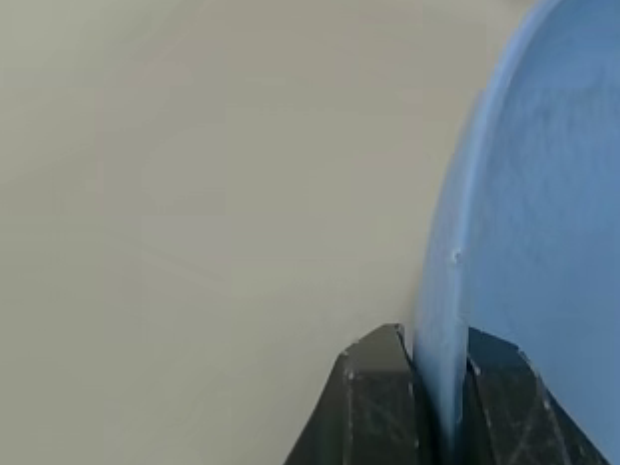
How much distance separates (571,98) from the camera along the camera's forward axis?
0.147 m

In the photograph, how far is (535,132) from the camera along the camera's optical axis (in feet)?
0.456

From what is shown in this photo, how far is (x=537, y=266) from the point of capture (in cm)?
13.4

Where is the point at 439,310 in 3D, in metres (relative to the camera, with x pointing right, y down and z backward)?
(0.014, 0.008, -0.082)

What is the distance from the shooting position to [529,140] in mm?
138

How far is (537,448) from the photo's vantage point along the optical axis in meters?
0.068

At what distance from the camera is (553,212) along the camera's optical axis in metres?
0.140

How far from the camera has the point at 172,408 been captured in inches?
5.57

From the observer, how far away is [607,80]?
0.507ft

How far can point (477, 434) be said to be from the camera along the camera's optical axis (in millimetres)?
70

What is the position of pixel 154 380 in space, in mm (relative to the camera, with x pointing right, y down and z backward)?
(-28, 27, -144)
